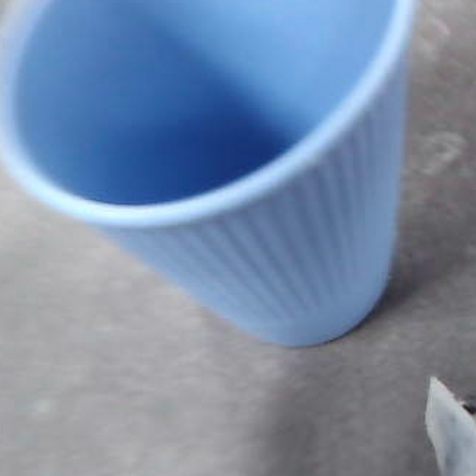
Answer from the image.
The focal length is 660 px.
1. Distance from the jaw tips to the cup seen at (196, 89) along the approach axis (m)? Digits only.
0.074
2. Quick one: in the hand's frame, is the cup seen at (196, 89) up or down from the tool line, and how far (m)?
up: 0.056
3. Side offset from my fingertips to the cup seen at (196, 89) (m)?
left: 0.004
